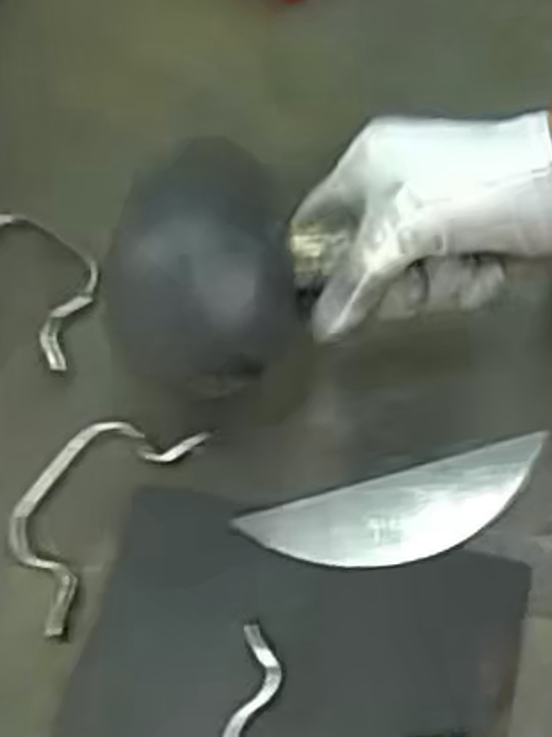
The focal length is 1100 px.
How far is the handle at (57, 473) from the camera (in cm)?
48.9
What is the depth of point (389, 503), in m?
0.482
